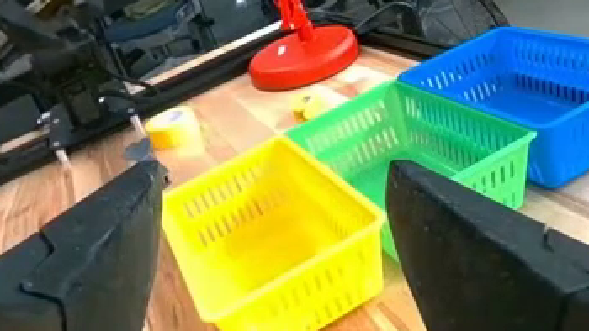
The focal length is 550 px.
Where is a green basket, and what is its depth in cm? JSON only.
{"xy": [394, 123], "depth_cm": 46.0}
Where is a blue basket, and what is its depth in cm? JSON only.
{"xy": [574, 86], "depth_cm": 41.3}
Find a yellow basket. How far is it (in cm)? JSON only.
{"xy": [271, 227], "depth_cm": 42.4}
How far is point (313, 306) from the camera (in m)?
0.305
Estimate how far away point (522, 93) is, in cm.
46.1
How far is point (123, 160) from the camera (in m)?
0.664
